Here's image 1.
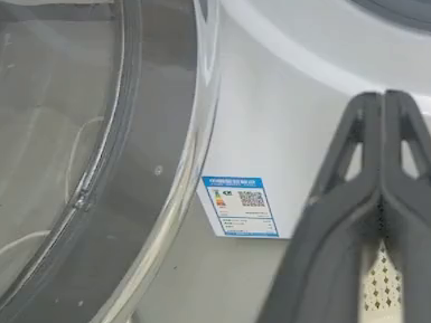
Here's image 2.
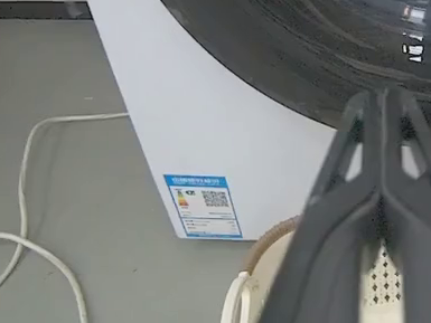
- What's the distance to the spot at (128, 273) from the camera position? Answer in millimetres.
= 755
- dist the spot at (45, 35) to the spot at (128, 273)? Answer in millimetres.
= 675
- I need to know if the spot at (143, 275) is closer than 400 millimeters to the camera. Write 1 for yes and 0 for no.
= 0
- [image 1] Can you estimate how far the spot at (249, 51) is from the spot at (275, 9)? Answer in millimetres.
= 45
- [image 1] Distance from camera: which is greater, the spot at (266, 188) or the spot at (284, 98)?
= spot at (266, 188)
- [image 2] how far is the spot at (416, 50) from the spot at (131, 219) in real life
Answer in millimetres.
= 508
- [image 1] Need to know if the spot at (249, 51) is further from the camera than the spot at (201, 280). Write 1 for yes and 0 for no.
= 0
